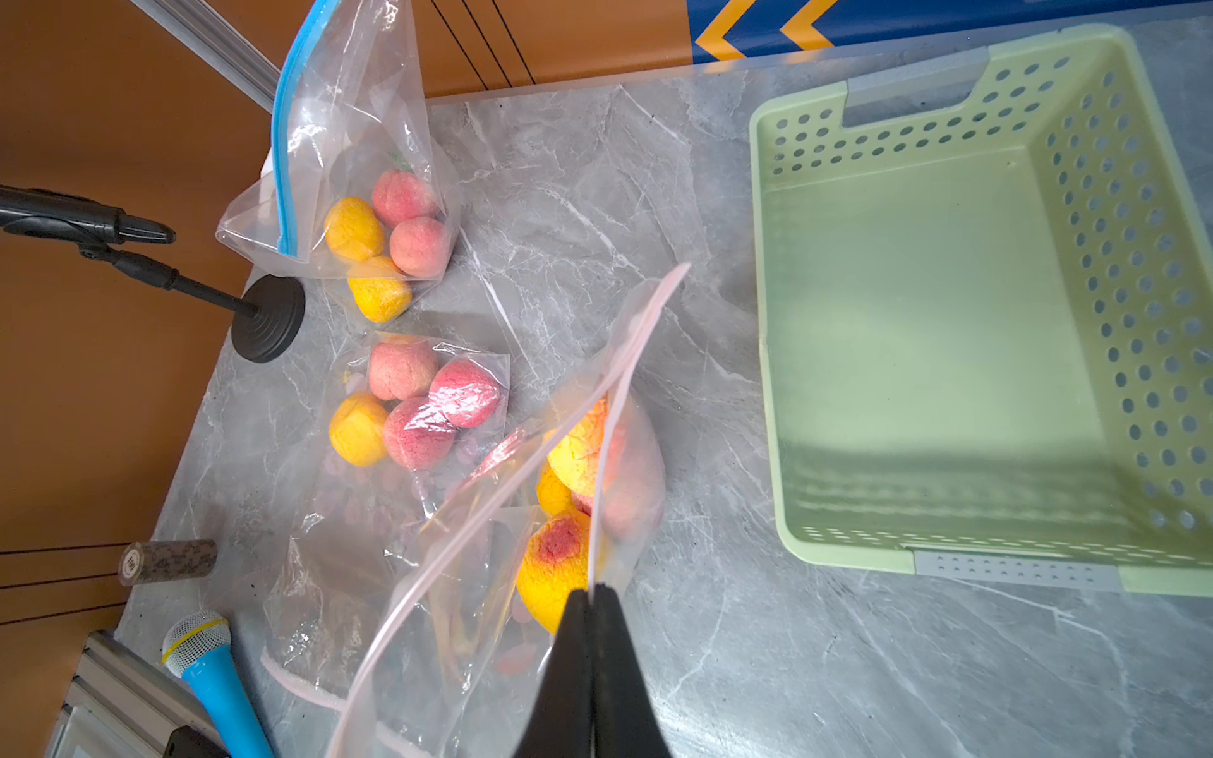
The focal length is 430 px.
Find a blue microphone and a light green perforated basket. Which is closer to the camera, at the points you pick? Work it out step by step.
Blue microphone: pixel (209, 670), depth ≈ 41.9 cm
Light green perforated basket: pixel (952, 316), depth ≈ 31.1 cm
Comparison: 31.1 < 41.9
Answer: light green perforated basket
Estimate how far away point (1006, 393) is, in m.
0.290
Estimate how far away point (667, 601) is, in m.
0.330
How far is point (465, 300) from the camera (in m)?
0.469
